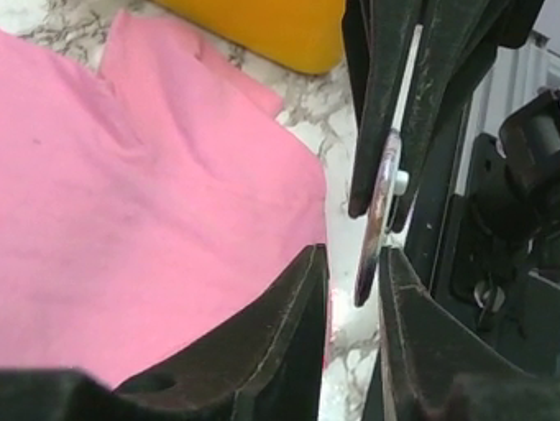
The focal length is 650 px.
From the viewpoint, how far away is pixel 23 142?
49.5cm

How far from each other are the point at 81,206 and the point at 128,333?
0.100 metres

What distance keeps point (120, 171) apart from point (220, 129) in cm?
8.8

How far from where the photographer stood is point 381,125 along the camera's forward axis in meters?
0.157

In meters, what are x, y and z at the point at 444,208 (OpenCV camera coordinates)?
(0.153, -0.002, 0.587)

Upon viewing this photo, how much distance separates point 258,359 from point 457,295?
47.4cm

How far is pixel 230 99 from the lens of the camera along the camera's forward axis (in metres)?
0.557

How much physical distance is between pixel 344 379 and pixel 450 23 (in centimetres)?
36.7

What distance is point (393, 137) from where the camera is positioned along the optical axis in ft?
0.513

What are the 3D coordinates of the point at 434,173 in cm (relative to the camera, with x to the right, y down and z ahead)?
(14.8, -3.5, 60.6)

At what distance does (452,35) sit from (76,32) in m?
0.479

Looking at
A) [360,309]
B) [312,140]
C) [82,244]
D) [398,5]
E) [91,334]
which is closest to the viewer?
[398,5]

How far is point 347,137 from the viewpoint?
1.950 ft

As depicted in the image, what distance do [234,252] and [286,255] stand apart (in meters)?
0.041

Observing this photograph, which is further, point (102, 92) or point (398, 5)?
point (102, 92)

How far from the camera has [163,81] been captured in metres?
0.551

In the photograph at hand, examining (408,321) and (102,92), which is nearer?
(408,321)

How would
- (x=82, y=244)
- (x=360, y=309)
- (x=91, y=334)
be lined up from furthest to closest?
(x=360, y=309)
(x=82, y=244)
(x=91, y=334)

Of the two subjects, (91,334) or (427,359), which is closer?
(427,359)

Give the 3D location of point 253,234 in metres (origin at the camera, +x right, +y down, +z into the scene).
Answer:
(-0.019, 0.018, 0.509)

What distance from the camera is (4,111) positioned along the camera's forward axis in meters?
0.503

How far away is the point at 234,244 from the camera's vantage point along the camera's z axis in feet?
1.640

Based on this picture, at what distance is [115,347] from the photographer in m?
0.439
